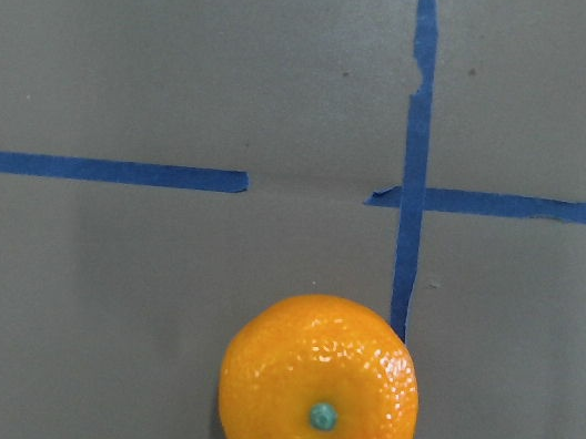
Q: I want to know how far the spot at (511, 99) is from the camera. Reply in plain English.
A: The camera is 22.8 cm from the spot at (511, 99).
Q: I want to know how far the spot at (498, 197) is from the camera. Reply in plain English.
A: The camera is 22.6 cm from the spot at (498, 197).
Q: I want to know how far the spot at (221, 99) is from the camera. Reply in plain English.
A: The camera is 23.1 cm from the spot at (221, 99).
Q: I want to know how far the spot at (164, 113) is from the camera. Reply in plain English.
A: The camera is 23.1 cm from the spot at (164, 113).
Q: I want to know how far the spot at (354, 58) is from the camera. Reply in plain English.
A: The camera is 23.1 cm from the spot at (354, 58).
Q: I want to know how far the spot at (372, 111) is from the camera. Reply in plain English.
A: The camera is 22.9 cm from the spot at (372, 111).
